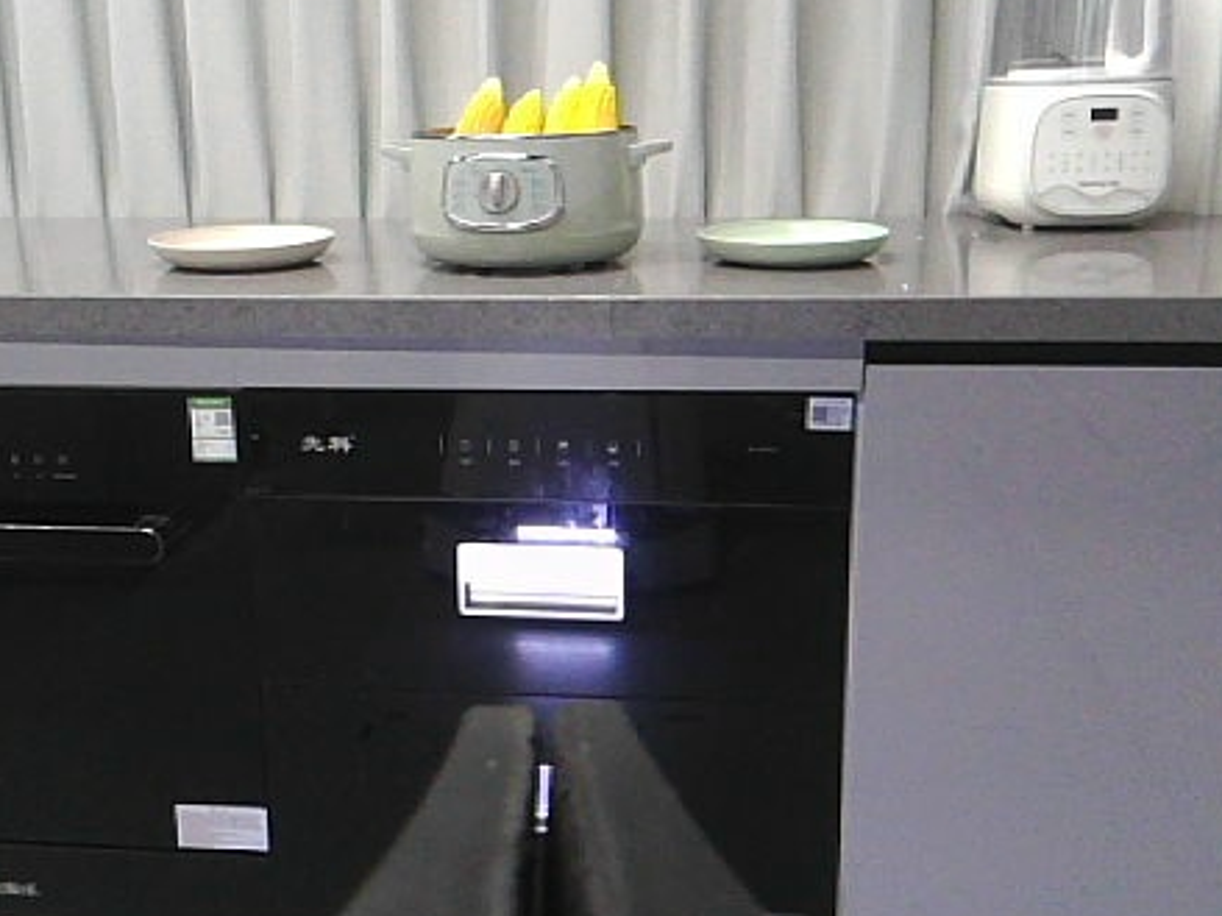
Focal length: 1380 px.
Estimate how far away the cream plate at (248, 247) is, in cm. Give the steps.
True span ≈ 18.0 cm
Opposite edges: (151, 247), (329, 247)
Span in pixels = 329 − 151 = 178 px
Distance = focal length × true span ÷ span in pixels = 1380 × 18.0 ÷ 178 = 139.6 cm
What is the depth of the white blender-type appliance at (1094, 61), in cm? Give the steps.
True span ≈ 22.0 cm
Opposite edges: (985, 60), (1169, 62)
Span in pixels = √((1169 − 985)² + (62 − 60)²) = 184 px
Distance = focal length × true span ÷ span in pixels = 1380 × 22.0 ÷ 184 = 165.0 cm
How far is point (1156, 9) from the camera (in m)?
1.522
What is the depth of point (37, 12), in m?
1.861
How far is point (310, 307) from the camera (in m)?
1.267
